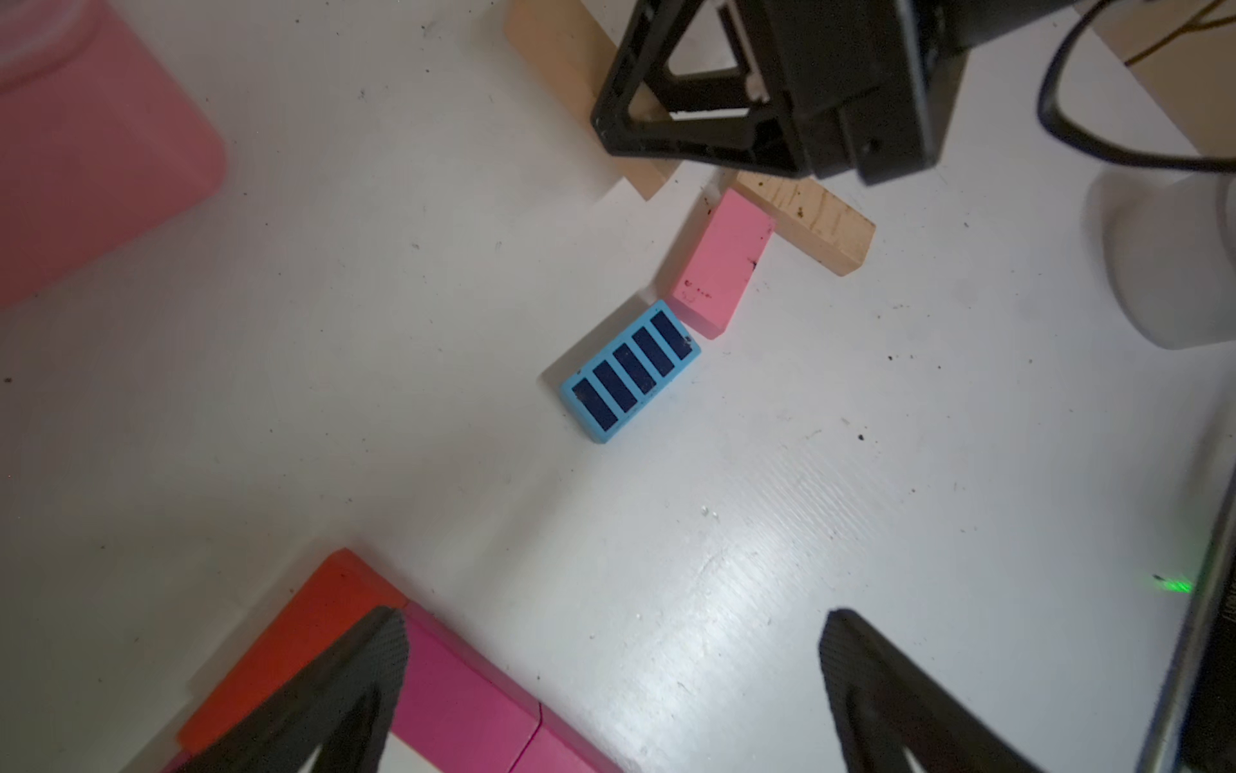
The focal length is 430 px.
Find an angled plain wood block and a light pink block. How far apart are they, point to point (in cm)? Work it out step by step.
Angled plain wood block: at (555, 33), depth ≈ 16.4 cm
Light pink block: at (705, 296), depth ≈ 18.2 cm
Gap across the image ≈ 10.9 cm
Depth gap = 18.2 − 16.4 = 1.8 cm
Total distance = √(gap across the image² + depth gap²) = √(10.9² + 1.8²) = 11.0 cm
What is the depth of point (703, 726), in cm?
16.9
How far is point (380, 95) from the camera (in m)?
0.179
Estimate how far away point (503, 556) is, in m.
0.162
